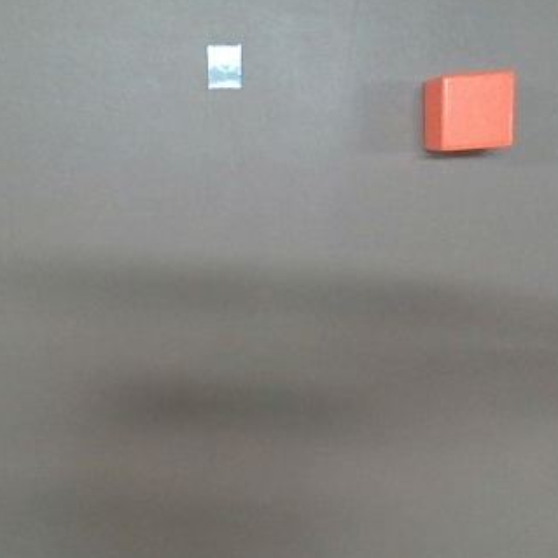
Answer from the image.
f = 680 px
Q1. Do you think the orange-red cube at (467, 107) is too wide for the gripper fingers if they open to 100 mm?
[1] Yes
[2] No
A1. 2

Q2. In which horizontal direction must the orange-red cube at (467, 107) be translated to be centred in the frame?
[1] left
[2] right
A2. 1

